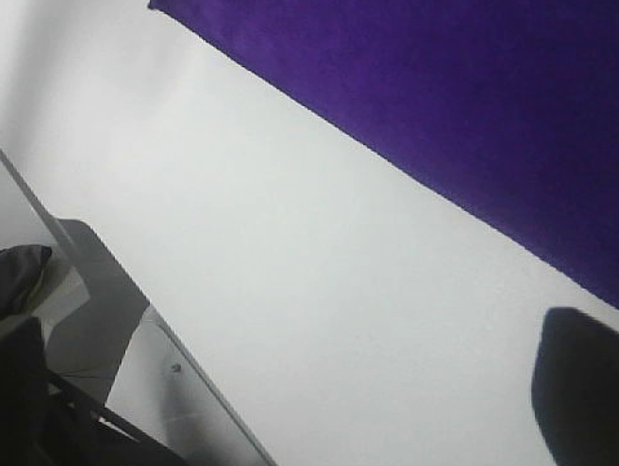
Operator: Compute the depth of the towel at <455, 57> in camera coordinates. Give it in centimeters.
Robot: 26.8 cm
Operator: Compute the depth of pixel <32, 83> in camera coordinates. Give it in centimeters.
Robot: 52.8 cm
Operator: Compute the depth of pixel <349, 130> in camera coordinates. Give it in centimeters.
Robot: 30.6 cm
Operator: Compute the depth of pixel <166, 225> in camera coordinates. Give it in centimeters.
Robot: 40.6 cm
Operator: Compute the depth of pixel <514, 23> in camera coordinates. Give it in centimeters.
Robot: 25.1 cm
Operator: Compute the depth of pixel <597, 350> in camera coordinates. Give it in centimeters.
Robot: 10.2 cm
